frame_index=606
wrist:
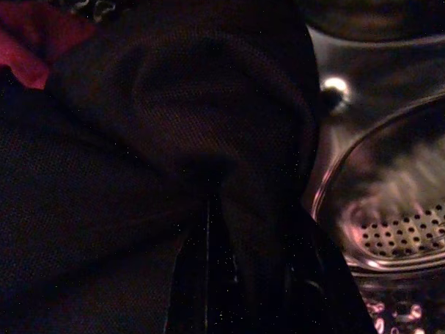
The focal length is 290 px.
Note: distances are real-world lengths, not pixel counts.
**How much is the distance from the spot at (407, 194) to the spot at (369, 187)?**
0.042 metres

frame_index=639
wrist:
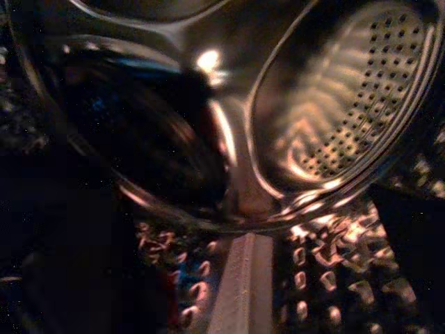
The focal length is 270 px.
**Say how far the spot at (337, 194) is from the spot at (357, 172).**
0.041 metres

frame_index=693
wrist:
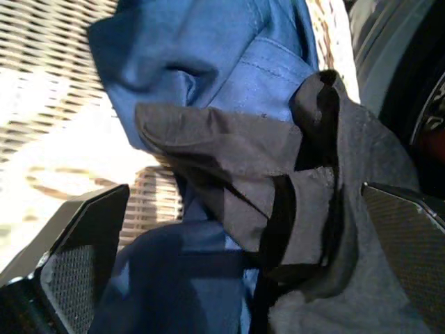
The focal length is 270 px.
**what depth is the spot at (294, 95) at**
0.138 metres

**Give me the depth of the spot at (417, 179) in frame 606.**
0.341 metres

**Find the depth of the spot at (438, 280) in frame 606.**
0.332 metres

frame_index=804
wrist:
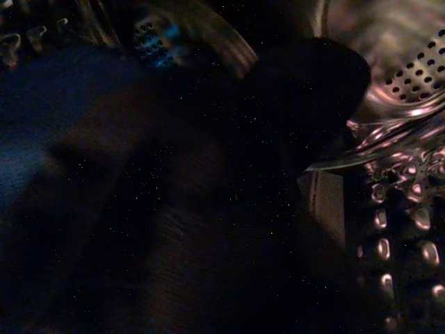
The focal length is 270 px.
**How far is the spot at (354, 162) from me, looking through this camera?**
0.346 metres

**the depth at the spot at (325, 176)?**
0.347 metres

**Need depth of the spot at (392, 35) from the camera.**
0.279 metres

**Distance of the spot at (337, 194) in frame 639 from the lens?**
0.370 metres

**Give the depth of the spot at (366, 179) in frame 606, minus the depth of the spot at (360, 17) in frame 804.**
0.088 metres

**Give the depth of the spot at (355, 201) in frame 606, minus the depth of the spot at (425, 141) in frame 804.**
0.069 metres

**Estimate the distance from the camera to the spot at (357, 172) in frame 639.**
0.354 metres

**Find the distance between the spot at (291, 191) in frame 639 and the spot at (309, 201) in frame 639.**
0.028 metres

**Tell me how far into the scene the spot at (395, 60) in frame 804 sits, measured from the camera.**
0.294 metres

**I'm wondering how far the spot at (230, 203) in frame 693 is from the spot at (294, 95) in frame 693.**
0.063 metres

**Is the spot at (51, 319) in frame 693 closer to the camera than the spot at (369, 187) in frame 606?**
Yes

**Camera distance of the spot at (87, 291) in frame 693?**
0.074 metres

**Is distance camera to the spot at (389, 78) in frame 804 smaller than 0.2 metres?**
No

